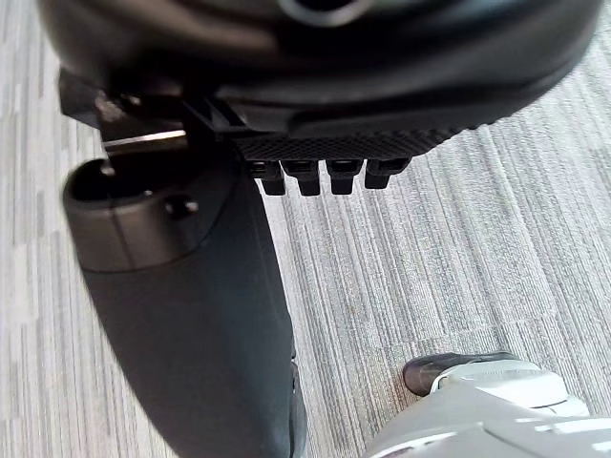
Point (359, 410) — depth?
547 millimetres.
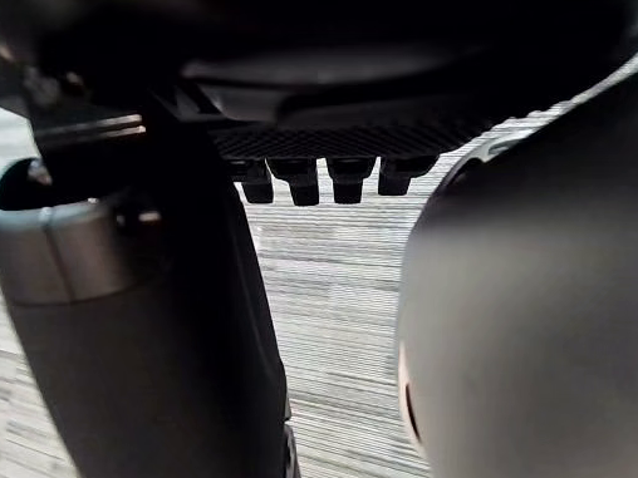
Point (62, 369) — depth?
44 millimetres.
